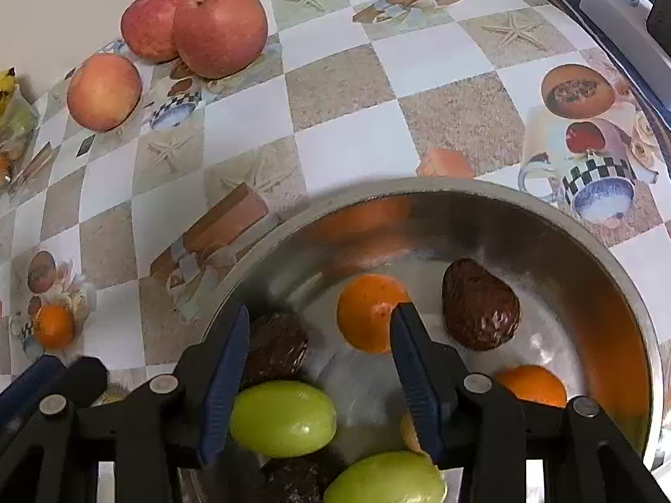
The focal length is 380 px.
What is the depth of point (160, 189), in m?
0.255
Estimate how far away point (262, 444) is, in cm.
14.9
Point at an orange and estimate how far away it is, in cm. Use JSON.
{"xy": [367, 302], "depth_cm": 16.2}
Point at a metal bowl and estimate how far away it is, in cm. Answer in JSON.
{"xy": [584, 327], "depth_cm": 14.3}
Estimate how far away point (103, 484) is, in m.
0.191
